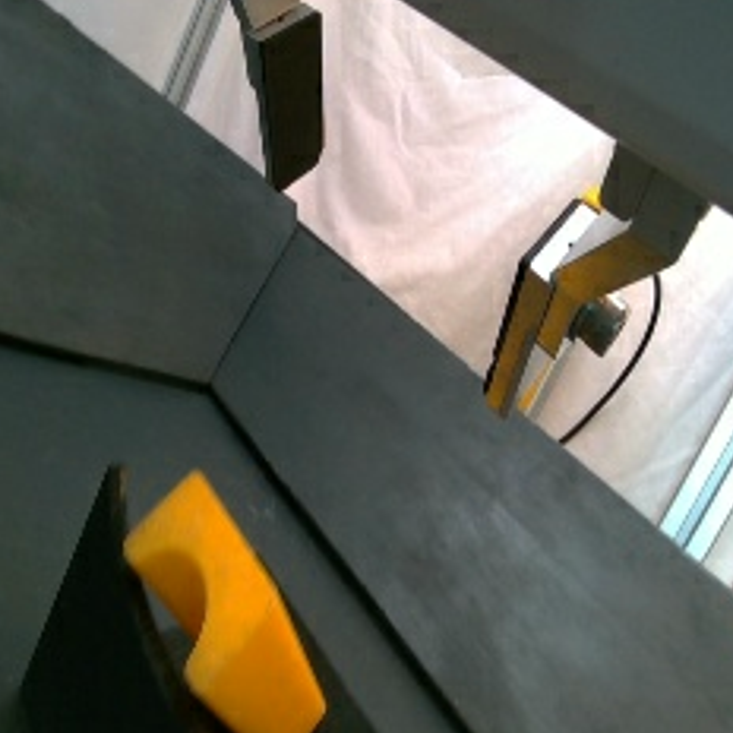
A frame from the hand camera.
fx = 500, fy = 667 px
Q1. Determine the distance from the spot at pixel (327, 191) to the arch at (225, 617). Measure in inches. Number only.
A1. 24.4

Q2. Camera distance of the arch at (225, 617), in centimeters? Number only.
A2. 14.1

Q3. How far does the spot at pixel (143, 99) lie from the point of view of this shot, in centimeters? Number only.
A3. 44.4

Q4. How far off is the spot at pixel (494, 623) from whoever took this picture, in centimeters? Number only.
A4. 35.0

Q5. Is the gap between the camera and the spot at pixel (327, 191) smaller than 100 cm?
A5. yes

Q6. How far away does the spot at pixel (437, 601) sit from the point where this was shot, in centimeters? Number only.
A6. 35.8

